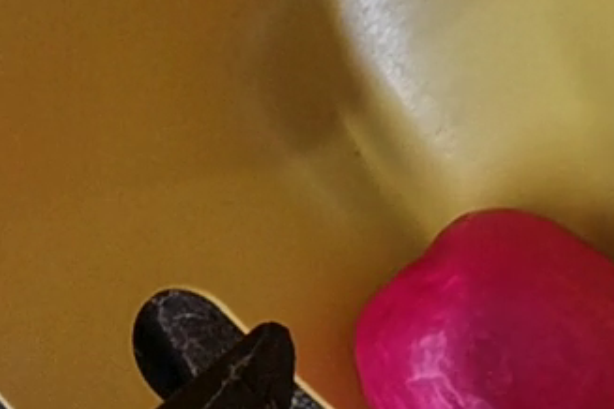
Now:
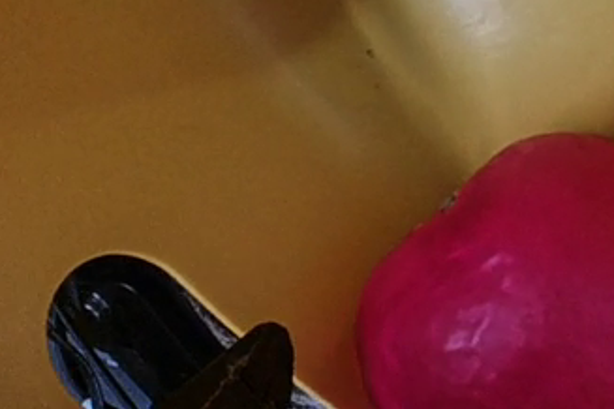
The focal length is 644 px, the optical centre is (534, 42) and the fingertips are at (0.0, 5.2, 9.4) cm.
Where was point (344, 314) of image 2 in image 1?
[343, 339]
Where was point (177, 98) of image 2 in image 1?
[220, 181]
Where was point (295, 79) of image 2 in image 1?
[301, 171]
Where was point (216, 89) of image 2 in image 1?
[247, 175]
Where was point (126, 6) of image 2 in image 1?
[187, 114]
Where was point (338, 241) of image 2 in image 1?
[336, 286]
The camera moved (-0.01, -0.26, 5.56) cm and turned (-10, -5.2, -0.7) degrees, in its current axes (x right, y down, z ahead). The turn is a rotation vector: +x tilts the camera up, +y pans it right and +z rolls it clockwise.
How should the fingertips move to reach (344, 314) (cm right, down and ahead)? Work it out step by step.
In image 1: (343, 339)
Lens distortion: too large to triangulate
Depth by eye ≈ 11.8 cm
Right of the camera ≈ -3.8 cm
Down from the camera ≈ 5.5 cm
From the fingertips = (right, down, depth) − fingertips = (-3.8, 5.5, 11.8) − (0.0, 5.2, 9.4) = (-3.8, 0.3, 2.4) cm
Between the fingers? no
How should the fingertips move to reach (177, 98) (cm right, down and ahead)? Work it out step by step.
In image 1: (220, 181)
Lens distortion: large, but it has little effect on this depth
Without the rotation = (220, 181) rotated by (10, 5.2, 0.7) degrees = (294, 60)
Shift in x = 294 − 177 = 117 px
Pixels from centre = 294 − 534 = -240 px
Depth = (focal length × move right − pixels from centre × move ahead) ÷ shift = (644 × (-0.01) − (-240) × 5.56) ÷ 117 = (-6.44 − (-1334.4)) ÷ 117 = 1327.96 ÷ 117 = 11.4 cm
Right of the camera ≈ -7.1 cm
Down from the camera ≈ 1.1 cm
From the fingertips = (right, down, depth) − fingertips = (-7.1, 1.1, 11.4) − (0.0, 5.2, 9.4) = (-7.1, -4.1, 2.0) cm
Between the fingers? no
